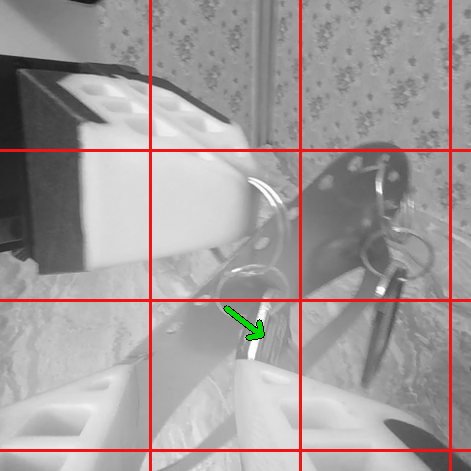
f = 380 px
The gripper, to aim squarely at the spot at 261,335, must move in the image up.
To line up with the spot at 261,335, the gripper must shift right.
